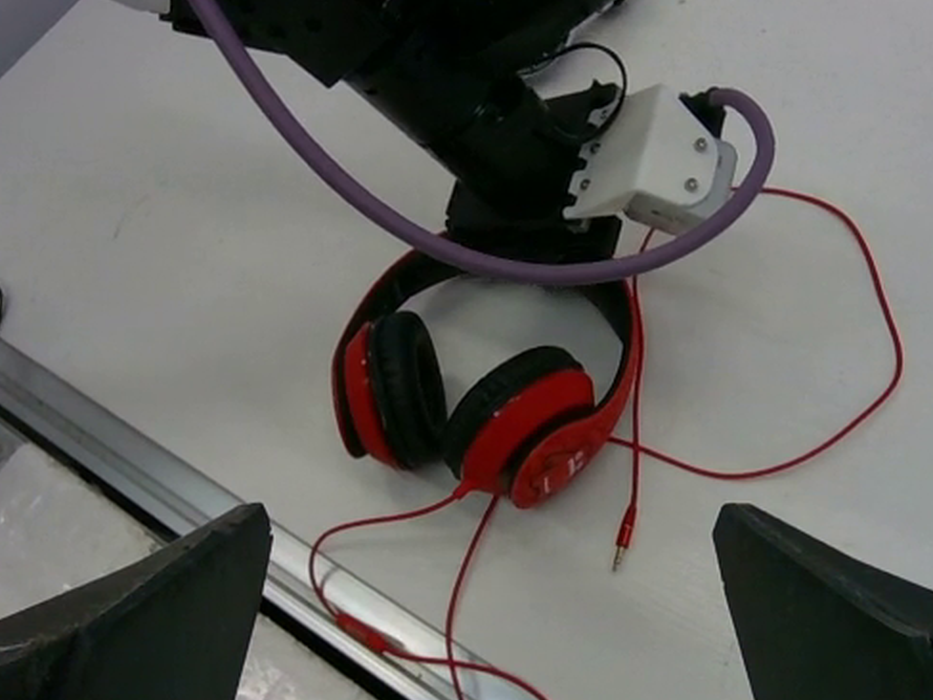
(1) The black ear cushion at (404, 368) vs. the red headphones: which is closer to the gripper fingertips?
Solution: The red headphones
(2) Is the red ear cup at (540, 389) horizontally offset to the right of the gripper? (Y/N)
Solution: Y
